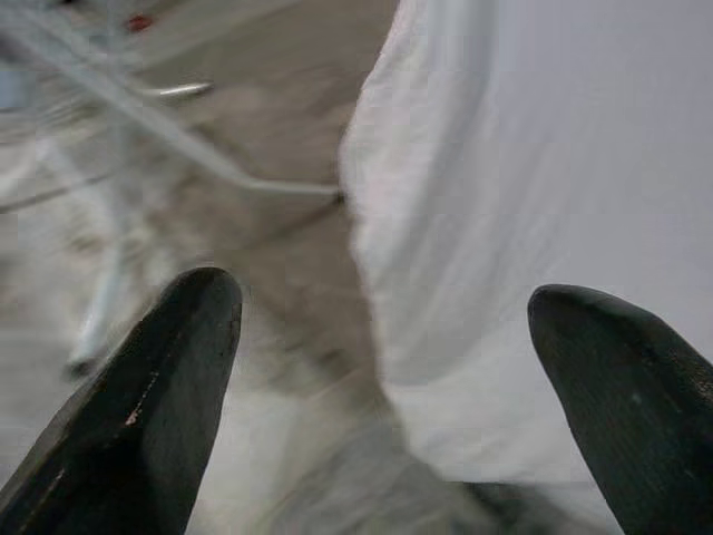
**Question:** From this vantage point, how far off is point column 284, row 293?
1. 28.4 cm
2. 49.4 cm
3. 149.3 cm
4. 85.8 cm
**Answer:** 4.

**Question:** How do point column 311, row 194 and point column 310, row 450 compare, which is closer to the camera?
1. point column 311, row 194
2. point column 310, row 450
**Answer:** 2.

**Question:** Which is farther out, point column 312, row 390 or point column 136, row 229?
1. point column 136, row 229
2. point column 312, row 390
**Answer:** 1.

